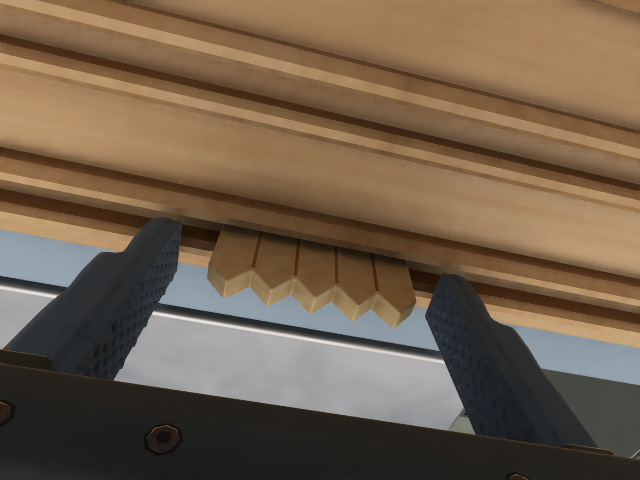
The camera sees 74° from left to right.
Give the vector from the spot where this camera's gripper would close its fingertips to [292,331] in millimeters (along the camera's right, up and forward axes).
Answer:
(-10, -34, 56)

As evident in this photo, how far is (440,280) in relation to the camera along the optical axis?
0.503 ft

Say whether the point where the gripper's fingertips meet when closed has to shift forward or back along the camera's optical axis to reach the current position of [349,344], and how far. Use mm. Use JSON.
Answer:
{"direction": "forward", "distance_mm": 59}

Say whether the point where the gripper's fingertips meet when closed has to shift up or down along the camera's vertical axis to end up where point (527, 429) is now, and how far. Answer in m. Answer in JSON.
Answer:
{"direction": "down", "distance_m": 0.030}

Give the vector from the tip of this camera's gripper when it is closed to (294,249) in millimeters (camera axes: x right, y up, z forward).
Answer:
(-6, 8, -2)

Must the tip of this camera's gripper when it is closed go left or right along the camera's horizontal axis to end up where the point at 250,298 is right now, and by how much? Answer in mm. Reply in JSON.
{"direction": "left", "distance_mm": 29}

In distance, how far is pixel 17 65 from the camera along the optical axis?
12.0 centimetres

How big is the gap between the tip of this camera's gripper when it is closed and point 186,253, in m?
0.054

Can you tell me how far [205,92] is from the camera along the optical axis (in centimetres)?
12.6

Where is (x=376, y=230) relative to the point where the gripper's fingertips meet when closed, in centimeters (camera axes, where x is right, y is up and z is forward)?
(2.4, 1.5, 0.5)

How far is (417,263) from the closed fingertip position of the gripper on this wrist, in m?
0.047

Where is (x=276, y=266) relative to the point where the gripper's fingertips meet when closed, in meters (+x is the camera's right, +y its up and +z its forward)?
(-0.011, 0.002, -0.013)

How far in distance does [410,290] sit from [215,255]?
67 mm

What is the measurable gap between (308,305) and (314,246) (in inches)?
1.05

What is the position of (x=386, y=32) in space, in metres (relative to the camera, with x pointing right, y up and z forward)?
(0.020, 0.061, 0.124)

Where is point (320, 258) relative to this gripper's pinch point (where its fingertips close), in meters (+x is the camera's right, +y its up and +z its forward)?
(0.003, 0.005, -0.003)

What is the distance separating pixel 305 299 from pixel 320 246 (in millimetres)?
26

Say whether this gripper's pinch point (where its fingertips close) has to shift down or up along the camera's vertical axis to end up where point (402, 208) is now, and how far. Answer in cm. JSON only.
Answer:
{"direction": "up", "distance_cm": 2.3}

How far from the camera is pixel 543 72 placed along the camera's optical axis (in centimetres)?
12.9

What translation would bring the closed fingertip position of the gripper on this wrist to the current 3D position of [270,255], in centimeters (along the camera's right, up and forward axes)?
(-1.4, 0.6, -0.9)
